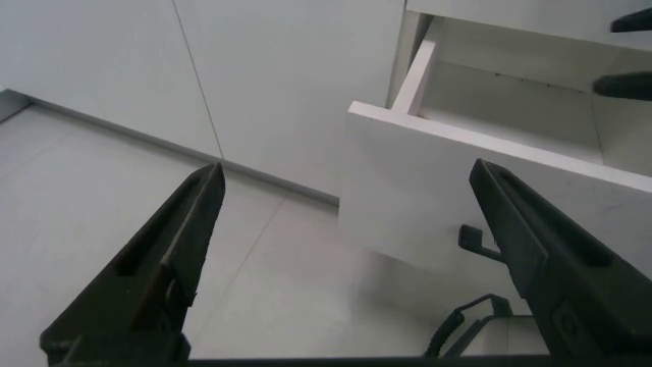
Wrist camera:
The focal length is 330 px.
camera-to-point (319, 154) distance: 689mm
nearest pick (point (147, 103), point (228, 38)): Point (228, 38)
farther object (point (385, 324) | point (446, 135)): Point (385, 324)
depth at point (397, 48): 468mm
depth of point (39, 170): 917mm
3D dist point (228, 38) to point (446, 135): 448mm
distance point (397, 48) to point (147, 103): 607mm
